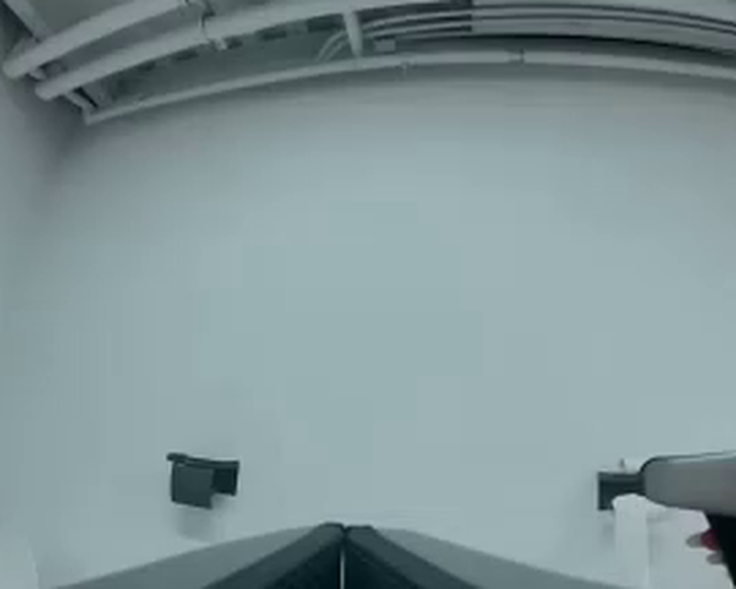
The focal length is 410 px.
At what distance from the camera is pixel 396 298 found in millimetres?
1166

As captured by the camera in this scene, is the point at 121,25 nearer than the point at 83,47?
Yes

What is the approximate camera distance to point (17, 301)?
1.39m

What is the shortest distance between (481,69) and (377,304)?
1027 millimetres

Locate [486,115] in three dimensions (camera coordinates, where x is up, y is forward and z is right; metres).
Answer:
(0.627, 1.381, 0.418)

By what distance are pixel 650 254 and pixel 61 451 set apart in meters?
1.99

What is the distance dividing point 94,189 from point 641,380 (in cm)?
210.5

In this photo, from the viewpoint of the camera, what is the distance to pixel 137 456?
1.08m

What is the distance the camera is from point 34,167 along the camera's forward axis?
1.49 meters

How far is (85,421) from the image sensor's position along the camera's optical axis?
1149 mm

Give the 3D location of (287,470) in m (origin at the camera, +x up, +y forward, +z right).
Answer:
(-0.469, 1.020, -0.211)

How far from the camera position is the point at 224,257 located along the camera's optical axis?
4.265 ft

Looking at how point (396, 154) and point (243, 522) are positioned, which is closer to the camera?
point (243, 522)

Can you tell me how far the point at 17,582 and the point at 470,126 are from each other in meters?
1.90

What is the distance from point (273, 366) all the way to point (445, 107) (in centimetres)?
107.2

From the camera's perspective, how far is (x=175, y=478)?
949 millimetres

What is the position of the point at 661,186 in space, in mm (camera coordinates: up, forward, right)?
(361, 1194, 954)

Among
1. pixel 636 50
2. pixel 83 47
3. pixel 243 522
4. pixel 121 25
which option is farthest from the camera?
pixel 83 47

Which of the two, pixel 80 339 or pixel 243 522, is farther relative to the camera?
pixel 80 339

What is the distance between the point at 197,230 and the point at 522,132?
3.817 feet

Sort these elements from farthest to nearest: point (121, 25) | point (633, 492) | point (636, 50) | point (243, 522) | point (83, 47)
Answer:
point (83, 47), point (636, 50), point (121, 25), point (243, 522), point (633, 492)

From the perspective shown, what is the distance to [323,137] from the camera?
4.721 feet

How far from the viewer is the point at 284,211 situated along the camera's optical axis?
4.379 ft
